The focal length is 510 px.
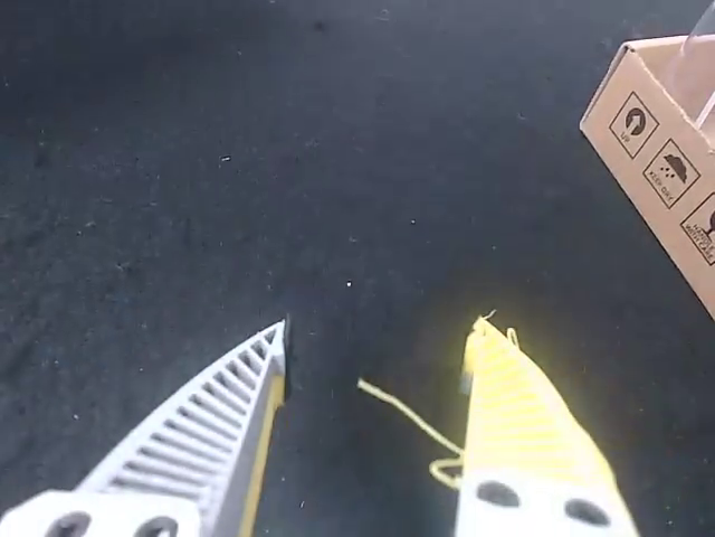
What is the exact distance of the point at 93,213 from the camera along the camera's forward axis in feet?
0.808

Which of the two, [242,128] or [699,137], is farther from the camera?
[242,128]

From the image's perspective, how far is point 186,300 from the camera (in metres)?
0.221

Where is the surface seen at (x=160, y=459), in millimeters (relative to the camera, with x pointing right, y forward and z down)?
(-32, 88, 34)

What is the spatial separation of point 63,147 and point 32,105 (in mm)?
45

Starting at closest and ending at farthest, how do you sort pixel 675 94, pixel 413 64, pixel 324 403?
pixel 324 403
pixel 675 94
pixel 413 64

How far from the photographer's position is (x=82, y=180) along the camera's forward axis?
259 millimetres

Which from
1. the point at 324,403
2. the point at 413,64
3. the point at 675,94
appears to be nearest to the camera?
the point at 324,403

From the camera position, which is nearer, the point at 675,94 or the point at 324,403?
the point at 324,403

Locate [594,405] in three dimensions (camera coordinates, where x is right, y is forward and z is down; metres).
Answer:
(0.099, 0.202, 0.056)

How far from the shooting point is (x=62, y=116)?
0.287m

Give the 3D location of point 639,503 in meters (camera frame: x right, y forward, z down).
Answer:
(0.105, 0.181, 0.085)

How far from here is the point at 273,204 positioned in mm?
255

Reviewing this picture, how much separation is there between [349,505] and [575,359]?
0.111 metres

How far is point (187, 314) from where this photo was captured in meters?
0.216

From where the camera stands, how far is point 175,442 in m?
0.091

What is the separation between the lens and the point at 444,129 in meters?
0.297

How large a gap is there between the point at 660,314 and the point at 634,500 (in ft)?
0.283

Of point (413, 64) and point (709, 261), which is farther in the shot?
point (413, 64)

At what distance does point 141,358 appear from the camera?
0.669 feet

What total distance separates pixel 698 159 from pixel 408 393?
0.165 metres

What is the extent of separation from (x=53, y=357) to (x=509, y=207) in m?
0.220

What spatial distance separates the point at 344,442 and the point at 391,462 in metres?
0.018
